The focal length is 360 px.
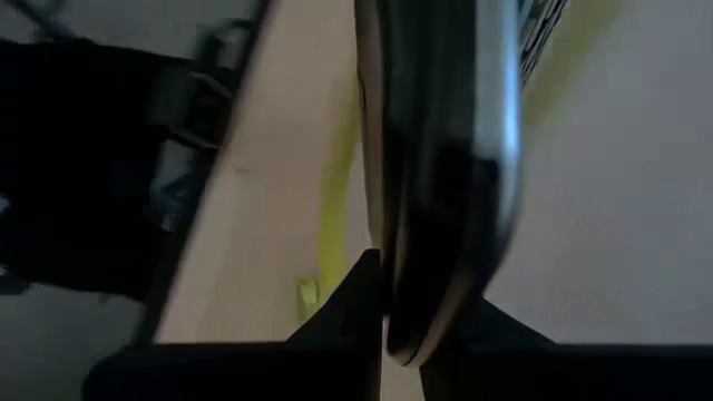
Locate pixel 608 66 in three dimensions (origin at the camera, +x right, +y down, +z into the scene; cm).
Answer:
(15.8, -8.5, 22.5)

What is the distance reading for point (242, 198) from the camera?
0.896ft

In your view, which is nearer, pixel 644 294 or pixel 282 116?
pixel 644 294

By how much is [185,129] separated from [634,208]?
0.932 ft

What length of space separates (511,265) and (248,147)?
0.673 ft

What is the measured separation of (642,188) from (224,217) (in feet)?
0.893

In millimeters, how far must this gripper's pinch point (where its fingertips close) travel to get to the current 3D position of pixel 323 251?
144

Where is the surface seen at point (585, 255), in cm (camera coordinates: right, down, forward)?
(13.0, 3.1, 20.5)

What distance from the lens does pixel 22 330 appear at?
1308mm

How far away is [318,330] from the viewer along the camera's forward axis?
0.202 feet

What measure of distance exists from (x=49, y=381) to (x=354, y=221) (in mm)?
1565

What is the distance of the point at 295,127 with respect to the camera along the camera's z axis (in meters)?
0.276

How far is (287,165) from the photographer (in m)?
0.270

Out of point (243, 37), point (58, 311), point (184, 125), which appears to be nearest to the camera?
point (184, 125)

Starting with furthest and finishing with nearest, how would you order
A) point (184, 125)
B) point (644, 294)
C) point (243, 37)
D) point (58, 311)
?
1. point (58, 311)
2. point (243, 37)
3. point (184, 125)
4. point (644, 294)

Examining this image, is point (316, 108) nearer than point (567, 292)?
No

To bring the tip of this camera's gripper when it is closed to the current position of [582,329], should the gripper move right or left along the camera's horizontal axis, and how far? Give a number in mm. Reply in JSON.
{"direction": "right", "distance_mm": 113}

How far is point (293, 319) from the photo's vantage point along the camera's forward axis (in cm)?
24.2

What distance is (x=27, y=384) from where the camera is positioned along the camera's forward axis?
1250mm

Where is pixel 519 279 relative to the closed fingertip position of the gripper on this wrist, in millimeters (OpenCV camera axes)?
(85, 27, 105)

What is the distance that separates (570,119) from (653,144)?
0.046m

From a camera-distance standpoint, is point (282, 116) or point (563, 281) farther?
point (282, 116)

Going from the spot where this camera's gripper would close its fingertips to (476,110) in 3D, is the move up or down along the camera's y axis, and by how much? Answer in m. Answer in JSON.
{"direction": "up", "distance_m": 0.032}

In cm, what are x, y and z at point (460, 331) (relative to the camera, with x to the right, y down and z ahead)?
(1.7, 2.2, 6.1)

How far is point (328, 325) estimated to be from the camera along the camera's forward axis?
0.063 m

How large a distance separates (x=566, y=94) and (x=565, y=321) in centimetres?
13.9

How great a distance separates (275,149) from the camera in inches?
10.87
